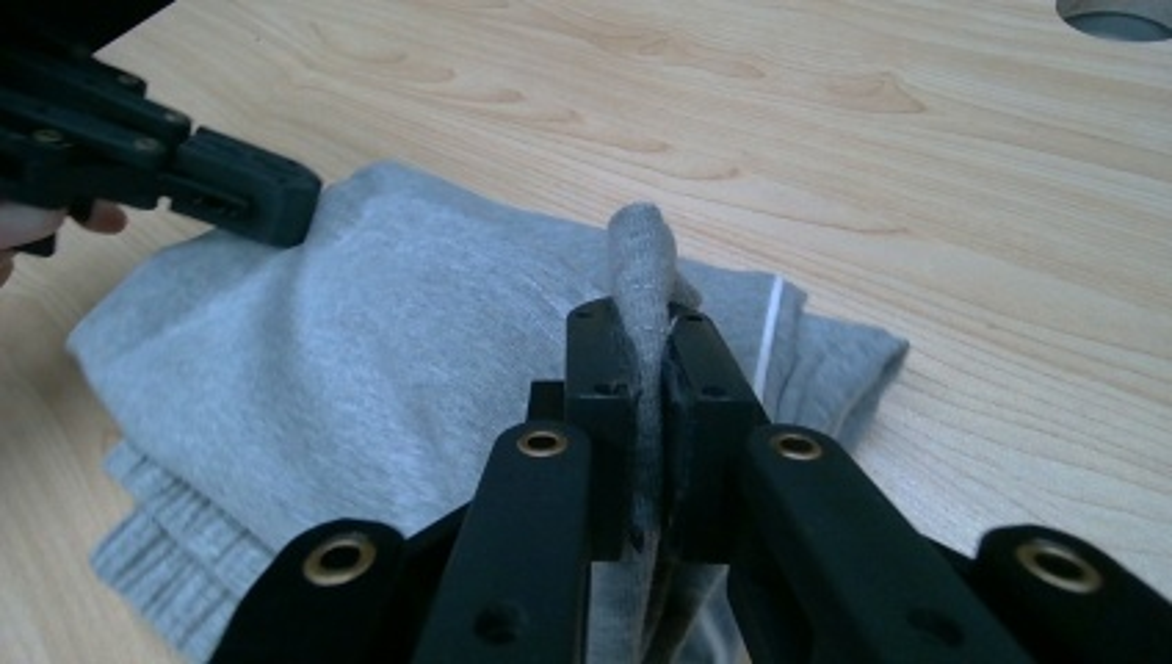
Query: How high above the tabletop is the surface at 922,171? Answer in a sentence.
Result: It's 0.0 inches up.
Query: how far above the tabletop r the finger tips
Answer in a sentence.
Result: I'd estimate 2.9 inches.
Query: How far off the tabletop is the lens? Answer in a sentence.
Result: It's 6.7 inches up.
